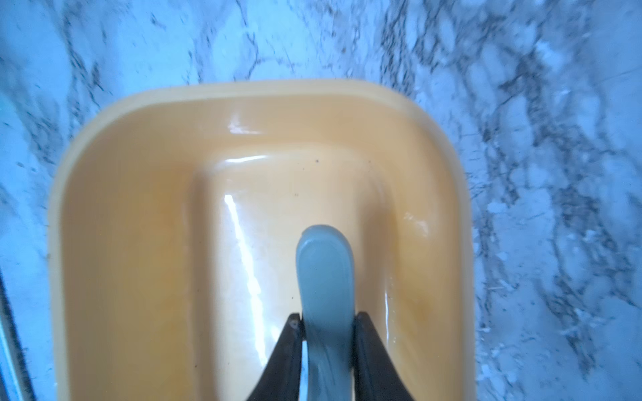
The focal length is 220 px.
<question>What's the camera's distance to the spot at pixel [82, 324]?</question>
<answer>~9.7 centimeters</answer>
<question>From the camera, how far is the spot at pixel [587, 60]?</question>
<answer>~14.7 centimeters</answer>
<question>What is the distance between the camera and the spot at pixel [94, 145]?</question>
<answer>~9.1 centimeters</answer>
